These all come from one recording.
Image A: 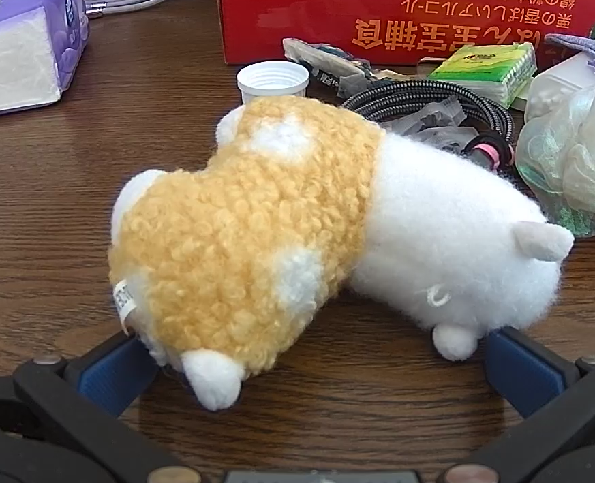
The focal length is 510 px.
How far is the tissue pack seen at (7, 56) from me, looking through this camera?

Roughly 0.267 metres from the viewpoint.

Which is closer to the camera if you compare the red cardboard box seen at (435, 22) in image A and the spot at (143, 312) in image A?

The spot at (143, 312) in image A, I think.

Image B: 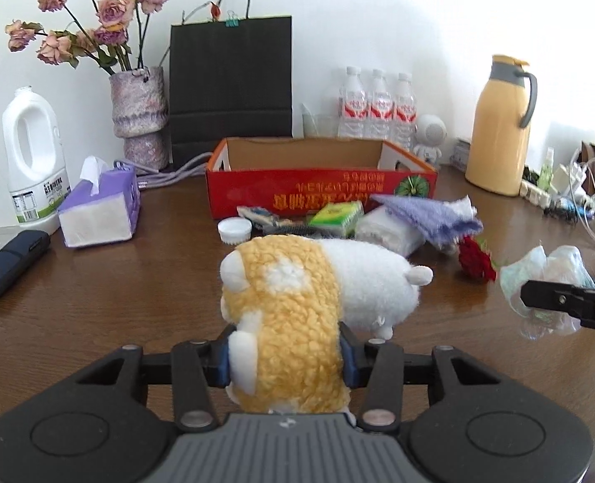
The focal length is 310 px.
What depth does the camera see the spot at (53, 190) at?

The spot at (53, 190) sits about 0.371 metres away.

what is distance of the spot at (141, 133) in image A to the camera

0.267 metres from the camera.

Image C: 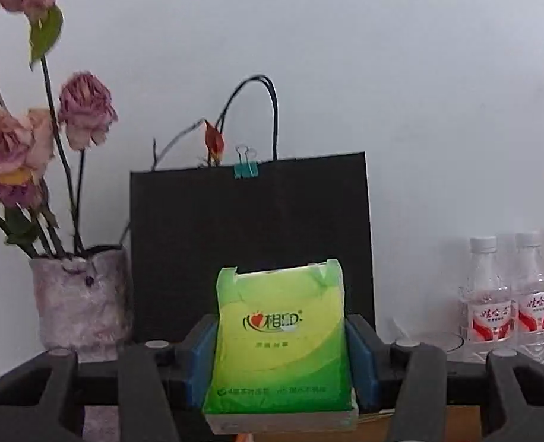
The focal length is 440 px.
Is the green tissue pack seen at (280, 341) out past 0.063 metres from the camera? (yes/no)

Yes

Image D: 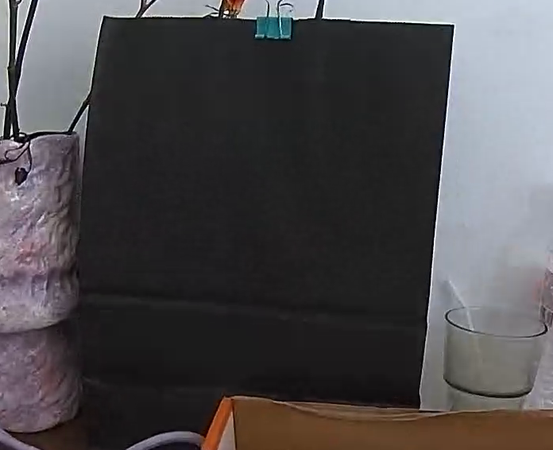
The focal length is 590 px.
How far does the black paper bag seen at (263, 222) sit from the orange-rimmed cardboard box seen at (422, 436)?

Best guess: 0.179 metres.

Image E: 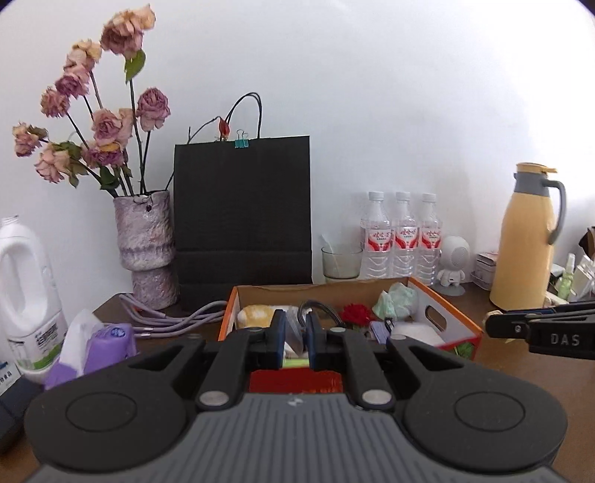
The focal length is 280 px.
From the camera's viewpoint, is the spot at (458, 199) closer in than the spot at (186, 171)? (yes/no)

No

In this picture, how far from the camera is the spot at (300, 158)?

Around 0.452 metres.

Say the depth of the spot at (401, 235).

I'd estimate 0.552 metres.

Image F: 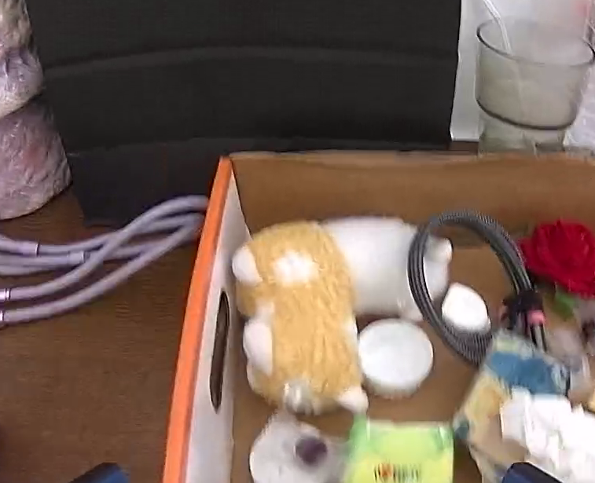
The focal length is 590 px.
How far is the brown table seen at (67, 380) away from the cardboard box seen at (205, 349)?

Best guess: 0.119 metres.

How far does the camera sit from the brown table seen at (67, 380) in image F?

The brown table seen at (67, 380) in image F sits about 0.317 metres away.

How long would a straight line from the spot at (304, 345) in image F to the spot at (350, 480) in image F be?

Approximately 0.065 metres.

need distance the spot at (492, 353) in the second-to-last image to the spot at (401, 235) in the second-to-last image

That's roughly 0.305 metres.

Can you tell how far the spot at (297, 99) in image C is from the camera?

0.532 metres.

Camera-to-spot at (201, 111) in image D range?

I'd say 0.401 metres.

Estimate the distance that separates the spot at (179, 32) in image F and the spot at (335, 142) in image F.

About 0.116 metres, straight-line.

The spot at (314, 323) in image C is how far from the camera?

Approximately 0.144 metres.

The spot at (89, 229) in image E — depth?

Roughly 0.571 metres from the viewpoint.

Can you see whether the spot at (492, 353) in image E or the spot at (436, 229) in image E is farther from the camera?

The spot at (436, 229) in image E is further away.

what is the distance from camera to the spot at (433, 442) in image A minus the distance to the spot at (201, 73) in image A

Just about -0.190 metres.

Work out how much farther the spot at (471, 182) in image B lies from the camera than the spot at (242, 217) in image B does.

The spot at (471, 182) in image B is 0.239 metres farther back.

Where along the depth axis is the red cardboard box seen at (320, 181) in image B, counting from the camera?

Maybe 0.406 metres.

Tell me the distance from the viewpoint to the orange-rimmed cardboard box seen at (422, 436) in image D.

Roughly 0.370 metres.

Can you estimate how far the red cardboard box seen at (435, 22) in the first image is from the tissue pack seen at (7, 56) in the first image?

About 0.276 metres apart.

